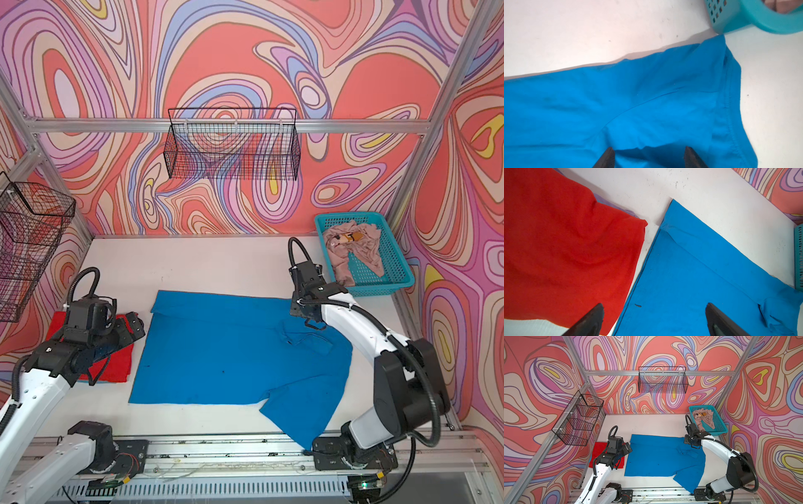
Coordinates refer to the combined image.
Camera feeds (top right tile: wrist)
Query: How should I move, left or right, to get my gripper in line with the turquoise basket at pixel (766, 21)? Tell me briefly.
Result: Right!
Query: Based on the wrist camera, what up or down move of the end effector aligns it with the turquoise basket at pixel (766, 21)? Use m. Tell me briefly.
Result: Should be 0.085 m up.
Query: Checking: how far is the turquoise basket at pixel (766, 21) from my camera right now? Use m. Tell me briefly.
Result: Depth: 0.089 m.
